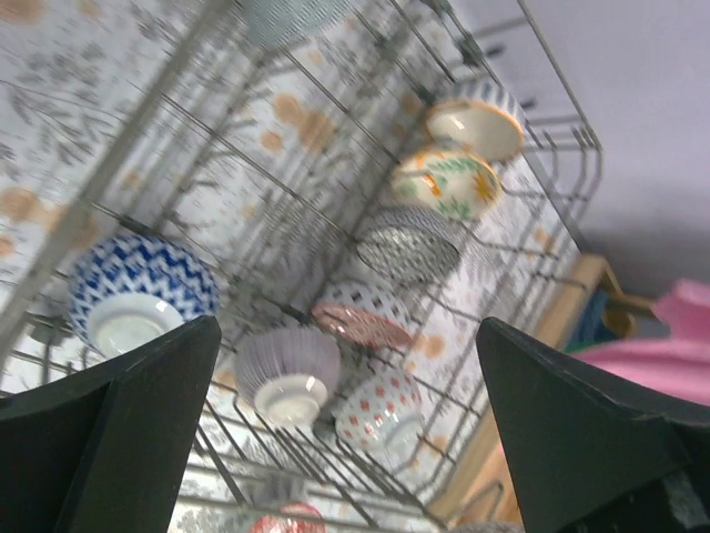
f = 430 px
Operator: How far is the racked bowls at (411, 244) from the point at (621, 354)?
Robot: approx 424 mm
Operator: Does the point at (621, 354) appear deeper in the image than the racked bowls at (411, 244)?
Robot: Yes
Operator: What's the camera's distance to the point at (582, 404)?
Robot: 84 mm or so.
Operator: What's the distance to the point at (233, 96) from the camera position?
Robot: About 438 mm.
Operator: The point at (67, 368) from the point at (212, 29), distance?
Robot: Around 352 mm, point to point.
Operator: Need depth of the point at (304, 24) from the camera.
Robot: Roughly 325 mm.
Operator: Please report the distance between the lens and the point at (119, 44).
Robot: The point at (119, 44) sits about 377 mm away.
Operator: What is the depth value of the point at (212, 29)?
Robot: Approximately 415 mm.
